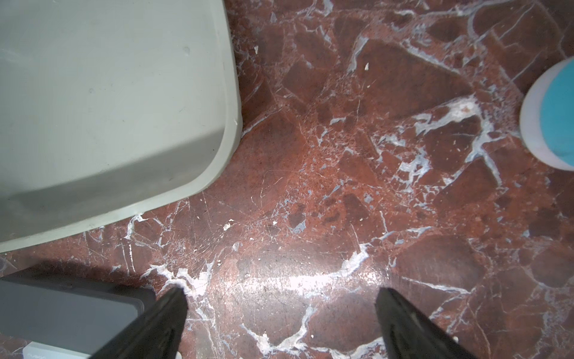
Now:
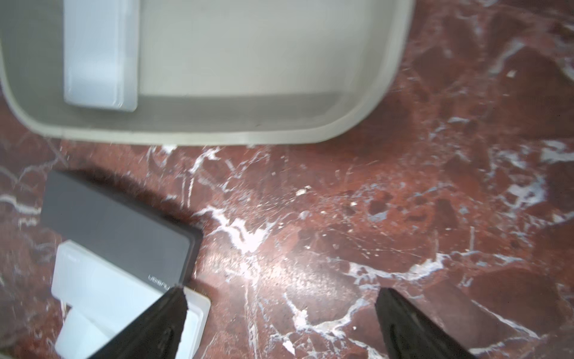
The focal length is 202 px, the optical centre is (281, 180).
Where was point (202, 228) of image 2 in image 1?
[152, 287]
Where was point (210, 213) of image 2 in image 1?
[155, 271]
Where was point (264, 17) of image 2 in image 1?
[145, 81]
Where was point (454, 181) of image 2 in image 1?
[352, 175]
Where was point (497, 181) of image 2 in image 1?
[387, 164]
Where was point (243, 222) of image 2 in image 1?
[186, 270]
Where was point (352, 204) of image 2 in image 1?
[274, 223]
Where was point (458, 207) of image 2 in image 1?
[363, 197]
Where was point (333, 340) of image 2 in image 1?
[298, 354]
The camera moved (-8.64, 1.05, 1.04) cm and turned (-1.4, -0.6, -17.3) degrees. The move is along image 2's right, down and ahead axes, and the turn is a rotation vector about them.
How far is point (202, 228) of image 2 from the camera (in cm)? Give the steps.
Same point in image 1: (152, 287)
Lens distortion: small, but non-square pixels can throw off triangulation
Depth by eye ≈ 23.1 cm
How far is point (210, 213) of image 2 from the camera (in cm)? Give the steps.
Same point in image 1: (155, 271)
Lens distortion: small, but non-square pixels can throw off triangulation
Depth by eye ≈ 22.8 cm
